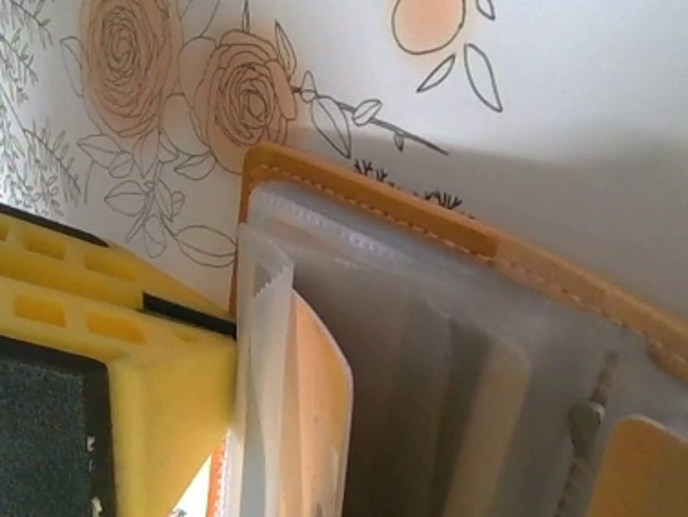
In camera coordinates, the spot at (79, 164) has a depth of 178 millimeters.
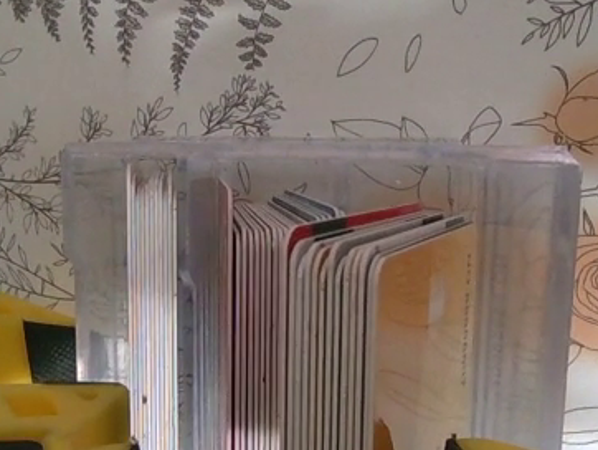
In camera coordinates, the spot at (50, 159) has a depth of 193 millimeters.
